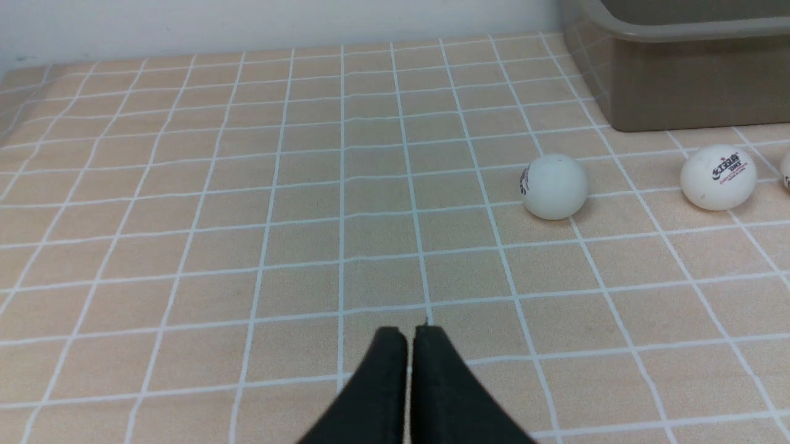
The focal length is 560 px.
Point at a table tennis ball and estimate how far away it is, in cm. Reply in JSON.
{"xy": [555, 180], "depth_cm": 32.1}
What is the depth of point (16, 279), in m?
0.34
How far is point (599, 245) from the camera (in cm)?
33.0
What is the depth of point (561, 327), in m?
0.29
